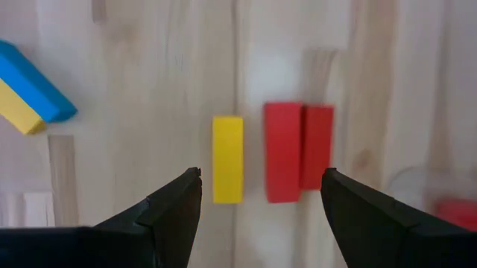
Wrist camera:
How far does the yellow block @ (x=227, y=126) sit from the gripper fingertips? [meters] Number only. 0.098
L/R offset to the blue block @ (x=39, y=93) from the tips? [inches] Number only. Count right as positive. -6.5
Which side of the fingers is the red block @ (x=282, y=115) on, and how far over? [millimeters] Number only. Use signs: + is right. +25
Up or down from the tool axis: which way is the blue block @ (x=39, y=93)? up
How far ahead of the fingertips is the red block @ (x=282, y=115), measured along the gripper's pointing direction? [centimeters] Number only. 10.2
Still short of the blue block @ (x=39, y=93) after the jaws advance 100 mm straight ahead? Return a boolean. false
